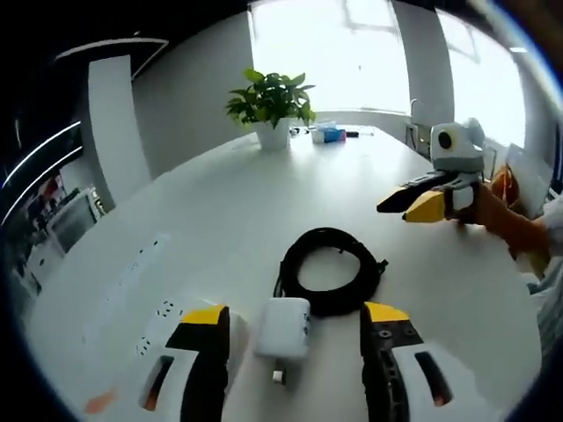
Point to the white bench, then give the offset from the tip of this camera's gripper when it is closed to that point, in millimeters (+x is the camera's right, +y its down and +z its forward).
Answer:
(264, 202), offset (-44, -86, 211)

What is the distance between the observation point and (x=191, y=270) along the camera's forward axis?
0.21 meters

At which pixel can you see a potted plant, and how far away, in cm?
(271, 104), 57.8 cm

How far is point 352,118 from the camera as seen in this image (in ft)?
5.31

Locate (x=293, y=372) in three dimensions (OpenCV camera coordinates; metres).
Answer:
(0.003, 0.112, 0.105)

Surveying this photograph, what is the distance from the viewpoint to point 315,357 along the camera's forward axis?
11.4cm

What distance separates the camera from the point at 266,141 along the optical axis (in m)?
0.71

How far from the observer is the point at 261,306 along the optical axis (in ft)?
0.53

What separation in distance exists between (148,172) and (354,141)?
2.59 m

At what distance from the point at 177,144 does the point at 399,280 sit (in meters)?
3.10

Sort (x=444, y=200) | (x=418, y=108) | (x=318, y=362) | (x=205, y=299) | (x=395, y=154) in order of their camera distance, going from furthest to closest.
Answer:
(x=418, y=108) > (x=395, y=154) > (x=205, y=299) > (x=444, y=200) > (x=318, y=362)

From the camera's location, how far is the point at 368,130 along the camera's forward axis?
1.06m

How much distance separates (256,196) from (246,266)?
18.6 centimetres

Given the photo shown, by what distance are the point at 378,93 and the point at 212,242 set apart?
2122mm

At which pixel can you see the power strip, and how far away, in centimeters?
(168, 320), 11.3 centimeters

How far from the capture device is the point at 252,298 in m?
0.17

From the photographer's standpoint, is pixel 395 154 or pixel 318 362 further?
pixel 395 154

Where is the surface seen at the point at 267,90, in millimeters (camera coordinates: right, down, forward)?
(-83, -497, 568)

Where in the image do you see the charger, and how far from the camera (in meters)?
[283, 328], 0.105 meters

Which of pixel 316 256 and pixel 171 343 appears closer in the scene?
pixel 171 343

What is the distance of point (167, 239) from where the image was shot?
0.27 meters
